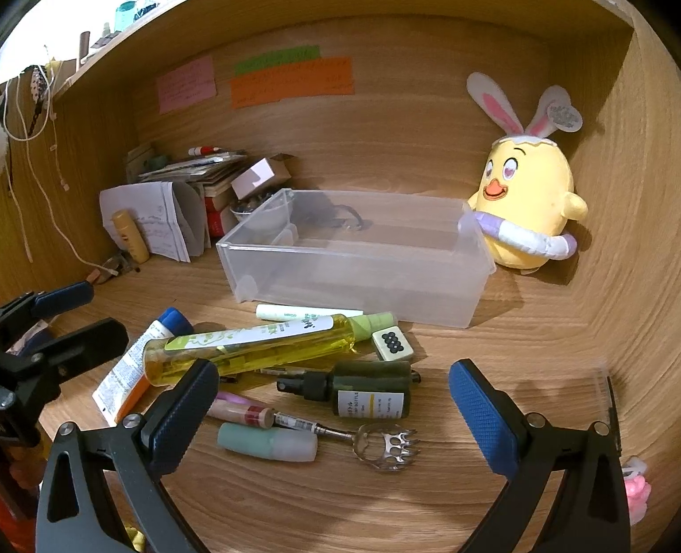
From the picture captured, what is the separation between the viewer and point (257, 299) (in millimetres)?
289

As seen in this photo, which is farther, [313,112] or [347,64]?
[313,112]

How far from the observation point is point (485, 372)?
0.663ft

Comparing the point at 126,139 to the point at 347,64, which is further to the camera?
the point at 126,139

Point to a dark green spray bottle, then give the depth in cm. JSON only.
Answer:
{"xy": [369, 390], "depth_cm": 16.2}

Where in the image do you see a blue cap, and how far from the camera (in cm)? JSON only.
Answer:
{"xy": [176, 322], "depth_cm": 22.4}

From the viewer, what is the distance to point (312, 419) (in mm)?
182

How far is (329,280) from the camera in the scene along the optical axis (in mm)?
246

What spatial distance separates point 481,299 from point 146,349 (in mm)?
331

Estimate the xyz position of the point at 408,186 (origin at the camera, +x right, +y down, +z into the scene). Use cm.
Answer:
(11.0, -14.6, 41.6)

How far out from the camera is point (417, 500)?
12.5 cm

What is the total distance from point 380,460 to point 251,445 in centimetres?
8.8

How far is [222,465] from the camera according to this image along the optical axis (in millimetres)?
147

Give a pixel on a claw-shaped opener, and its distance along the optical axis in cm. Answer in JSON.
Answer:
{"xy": [388, 447], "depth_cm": 15.8}

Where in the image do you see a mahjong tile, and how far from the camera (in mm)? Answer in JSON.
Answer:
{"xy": [393, 343], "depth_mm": 219}

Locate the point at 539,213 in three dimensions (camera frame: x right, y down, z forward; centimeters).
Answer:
(22.0, -7.1, 23.7)

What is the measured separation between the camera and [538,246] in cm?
22.9

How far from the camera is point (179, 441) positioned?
2.48 inches

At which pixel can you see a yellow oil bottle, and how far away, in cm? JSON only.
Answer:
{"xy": [258, 346], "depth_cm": 19.5}

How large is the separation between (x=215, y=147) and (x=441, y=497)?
1.821 feet

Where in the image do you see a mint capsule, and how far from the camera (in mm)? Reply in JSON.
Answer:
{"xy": [267, 441], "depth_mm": 153}

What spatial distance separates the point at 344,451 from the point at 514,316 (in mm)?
222

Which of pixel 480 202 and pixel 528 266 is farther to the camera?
pixel 480 202
